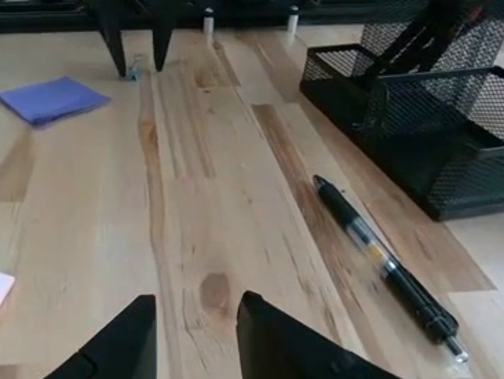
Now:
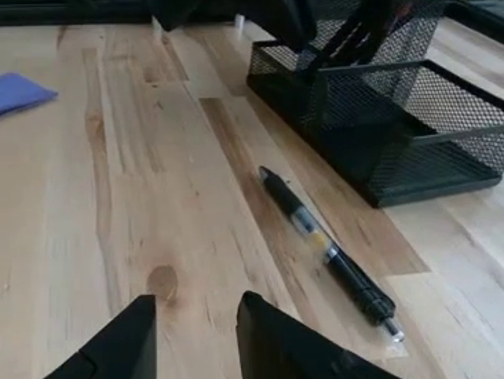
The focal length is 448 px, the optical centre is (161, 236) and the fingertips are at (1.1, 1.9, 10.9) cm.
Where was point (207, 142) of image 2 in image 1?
[259, 149]
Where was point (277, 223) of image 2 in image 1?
[332, 234]
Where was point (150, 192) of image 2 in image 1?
[202, 197]
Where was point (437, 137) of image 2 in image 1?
out of view
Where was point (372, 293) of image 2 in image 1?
[433, 309]
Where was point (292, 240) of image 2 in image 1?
[348, 252]
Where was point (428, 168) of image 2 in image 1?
[496, 181]
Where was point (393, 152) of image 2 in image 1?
[456, 163]
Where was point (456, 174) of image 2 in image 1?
out of view
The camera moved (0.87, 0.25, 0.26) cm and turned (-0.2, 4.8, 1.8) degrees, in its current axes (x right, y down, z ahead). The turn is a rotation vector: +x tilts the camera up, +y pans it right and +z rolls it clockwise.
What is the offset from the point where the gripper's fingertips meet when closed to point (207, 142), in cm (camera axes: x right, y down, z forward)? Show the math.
Match in image 1: (259, 149)
Lens distortion: small
Corrected for the turn = (259, 149) rotated by (0.2, -4.8, -1.8) degrees = (218, 146)
Shift in x = 218 - 207 = 11 px
Pixels from centre = 218 - 161 = 57 px
Depth = (focal length * move right - pixels from centre * move ahead) / shift = (448 * 0.87 - 57 * 0.26) / 11 = (389.76 - 14.82) / 11 = 374.94 / 11 = 34.1 cm
Right of the camera = (x - centre x) * depth / focal length = (207 - 161) * 34.1 / 448 = 3.5 cm
Down from the camera = (y - centre y) * depth / focal length = (142 - 236) * 34.1 / 448 = -7.2 cm
Offset = (right, down, depth) - fingertips = (3.5, -7.2, 34.1) - (1.1, 1.9, 10.9) = (2.4, -9.1, 23.2) cm
Is that point where the fingertips would close? no
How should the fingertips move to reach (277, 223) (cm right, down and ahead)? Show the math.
Match in image 1: (332, 234)
Lens distortion: small
Corrected for the turn = (332, 234) rotated by (0.2, -4.8, -1.8) degrees = (290, 228)
Shift in x = 290 - 277 = 13 px
Pixels from centre = 290 - 161 = 129 px
Depth = (focal length * move right - pixels from centre * move ahead) / shift = (448 * 0.87 - 129 * 0.26) / 13 = (389.76 - 33.54) / 13 = 356.22 / 13 = 27.4 cm
Right of the camera = (x - centre x) * depth / focal length = (277 - 161) * 27.4 / 448 = 7.1 cm
Down from the camera = (y - centre y) * depth / focal length = (223 - 236) * 27.4 / 448 = -0.8 cm
Offset = (right, down, depth) - fingertips = (7.1, -0.8, 27.4) - (1.1, 1.9, 10.9) = (6.0, -2.7, 16.5) cm
Is that point where the fingertips would close? no
